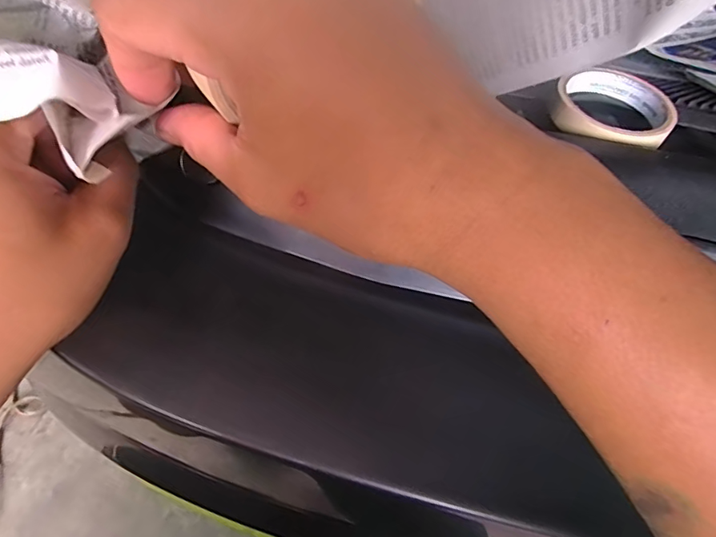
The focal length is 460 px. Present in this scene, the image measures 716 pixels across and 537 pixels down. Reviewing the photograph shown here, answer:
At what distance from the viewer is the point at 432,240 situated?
13.5cm

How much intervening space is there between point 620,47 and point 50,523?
1071 millimetres

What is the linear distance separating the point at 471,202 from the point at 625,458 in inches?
3.39

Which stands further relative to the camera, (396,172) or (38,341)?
(38,341)

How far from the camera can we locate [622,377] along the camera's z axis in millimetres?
123

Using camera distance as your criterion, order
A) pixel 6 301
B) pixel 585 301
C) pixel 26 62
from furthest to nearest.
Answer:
pixel 6 301, pixel 26 62, pixel 585 301

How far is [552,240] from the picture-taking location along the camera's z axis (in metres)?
0.126

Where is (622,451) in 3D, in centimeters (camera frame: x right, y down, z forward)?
(7.6, 5.3, 13.4)

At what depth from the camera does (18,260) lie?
167 millimetres

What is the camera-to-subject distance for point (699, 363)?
0.384ft

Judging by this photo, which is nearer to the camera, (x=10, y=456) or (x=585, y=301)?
(x=585, y=301)

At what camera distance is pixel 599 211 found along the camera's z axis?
129mm

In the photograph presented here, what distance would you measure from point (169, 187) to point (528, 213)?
0.244 metres

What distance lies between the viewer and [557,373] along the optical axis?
5.34 inches

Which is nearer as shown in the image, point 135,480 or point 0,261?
point 0,261

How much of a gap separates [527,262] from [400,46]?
6.6cm

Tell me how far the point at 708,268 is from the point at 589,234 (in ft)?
0.118

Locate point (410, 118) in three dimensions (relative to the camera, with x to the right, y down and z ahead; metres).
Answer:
(0.014, -0.040, 0.123)

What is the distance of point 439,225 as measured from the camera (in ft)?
0.431

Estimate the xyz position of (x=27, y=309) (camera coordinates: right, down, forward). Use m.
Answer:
(-0.124, 0.015, 0.174)

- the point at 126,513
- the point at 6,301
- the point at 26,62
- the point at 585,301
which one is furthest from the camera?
the point at 126,513

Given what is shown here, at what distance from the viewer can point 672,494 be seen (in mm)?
127

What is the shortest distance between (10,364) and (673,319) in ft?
0.733
